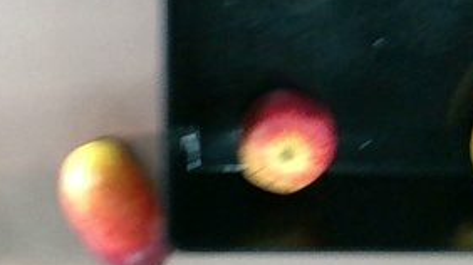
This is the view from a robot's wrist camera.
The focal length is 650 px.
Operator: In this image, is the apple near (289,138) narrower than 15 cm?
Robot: Yes
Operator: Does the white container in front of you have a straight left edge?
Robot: The container is black, not white, and its left edge is straight.
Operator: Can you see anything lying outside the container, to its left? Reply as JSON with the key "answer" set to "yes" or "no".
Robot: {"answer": "yes"}
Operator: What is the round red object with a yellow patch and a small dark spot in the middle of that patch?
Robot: It is an apple.
